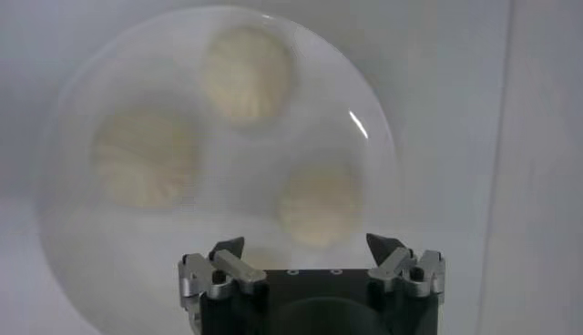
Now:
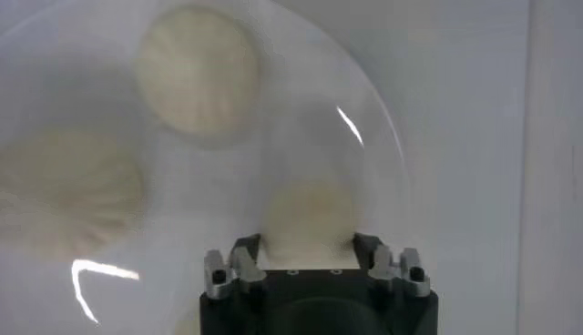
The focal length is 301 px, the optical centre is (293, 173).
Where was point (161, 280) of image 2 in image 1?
[204, 235]
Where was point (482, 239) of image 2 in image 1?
[456, 230]
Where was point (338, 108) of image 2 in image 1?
[350, 111]
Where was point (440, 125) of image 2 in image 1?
[427, 134]
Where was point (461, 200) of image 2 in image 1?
[440, 196]
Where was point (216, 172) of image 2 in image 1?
[253, 154]
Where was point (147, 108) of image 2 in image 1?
[207, 101]
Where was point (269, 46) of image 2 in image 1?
[301, 62]
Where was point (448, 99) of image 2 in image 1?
[435, 114]
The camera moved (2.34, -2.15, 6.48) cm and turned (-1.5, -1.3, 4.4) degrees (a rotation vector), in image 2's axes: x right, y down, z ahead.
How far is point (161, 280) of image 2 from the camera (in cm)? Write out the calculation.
Same point in image 1: (204, 235)
Lens distortion: small
With the camera's turn undone = (204, 235) rotated by (1.5, 1.3, -4.4) degrees = (216, 233)
Shift in x = 216 − 161 = 55 px
Pixels from centre = 216 − 293 = -77 px
Depth = (focal length × move right − pixels from centre × move ahead) / shift = (301 × 2.34 − (-77) × 6.48) / 55 = (704.34 − (-498.96)) / 55 = 1203.3 / 55 = 21.9 cm
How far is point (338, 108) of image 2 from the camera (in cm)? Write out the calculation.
Same point in image 1: (350, 111)
Lens distortion: small
With the camera's turn undone = (350, 111) rotated by (1.5, 1.3, -4.4) degrees = (352, 98)
Shift in x = 352 − 338 = 14 px
Pixels from centre = 352 − 293 = 59 px
Depth = (focal length × move right − pixels from centre × move ahead) / shift = (301 × 2.34 − 59 × 6.48) / 14 = (704.34 − 382.32) / 14 = 322.02 / 14 = 23.0 cm
